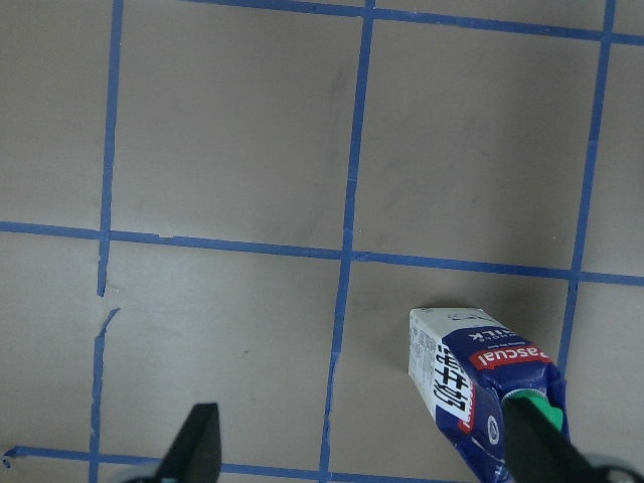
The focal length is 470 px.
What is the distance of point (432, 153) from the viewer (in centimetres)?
46.9

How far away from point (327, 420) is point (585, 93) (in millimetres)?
424

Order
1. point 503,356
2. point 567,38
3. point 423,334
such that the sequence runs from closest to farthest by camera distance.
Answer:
point 503,356, point 423,334, point 567,38

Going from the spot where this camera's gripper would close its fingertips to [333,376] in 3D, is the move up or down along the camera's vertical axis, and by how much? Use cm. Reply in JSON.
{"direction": "down", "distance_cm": 8.4}

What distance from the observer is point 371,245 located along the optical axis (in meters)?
0.477

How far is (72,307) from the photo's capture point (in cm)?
47.9

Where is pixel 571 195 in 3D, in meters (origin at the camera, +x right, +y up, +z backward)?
(0.251, 0.047, -0.475)

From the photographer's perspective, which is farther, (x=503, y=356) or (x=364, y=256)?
(x=364, y=256)

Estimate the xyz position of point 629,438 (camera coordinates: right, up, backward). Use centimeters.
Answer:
(33.0, -21.3, -50.2)

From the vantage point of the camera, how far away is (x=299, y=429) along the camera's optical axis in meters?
0.496

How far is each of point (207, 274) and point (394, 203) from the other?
0.667 ft

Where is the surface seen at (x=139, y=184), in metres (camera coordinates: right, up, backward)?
(-0.184, 0.057, -0.467)

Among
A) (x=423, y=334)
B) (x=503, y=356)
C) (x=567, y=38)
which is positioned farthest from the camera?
(x=567, y=38)

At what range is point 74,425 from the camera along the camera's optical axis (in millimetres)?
492

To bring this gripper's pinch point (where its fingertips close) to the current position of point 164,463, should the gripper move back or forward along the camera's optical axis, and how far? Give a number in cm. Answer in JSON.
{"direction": "back", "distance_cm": 4.9}

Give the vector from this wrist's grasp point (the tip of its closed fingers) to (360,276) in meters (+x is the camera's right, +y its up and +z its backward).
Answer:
(0.026, 0.022, -0.320)

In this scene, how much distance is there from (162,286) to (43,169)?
0.164 metres

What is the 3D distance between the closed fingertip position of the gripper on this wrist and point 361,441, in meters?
0.373

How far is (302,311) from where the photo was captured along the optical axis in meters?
0.483

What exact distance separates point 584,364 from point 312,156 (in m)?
0.359

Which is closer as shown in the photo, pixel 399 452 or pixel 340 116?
pixel 340 116

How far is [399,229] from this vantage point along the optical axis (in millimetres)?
476

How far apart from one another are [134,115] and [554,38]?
421 mm

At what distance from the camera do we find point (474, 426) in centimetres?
33.3

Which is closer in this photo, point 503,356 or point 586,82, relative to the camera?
point 503,356

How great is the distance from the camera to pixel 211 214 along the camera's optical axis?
0.472 meters

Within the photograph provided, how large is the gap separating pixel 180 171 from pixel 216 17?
153 millimetres
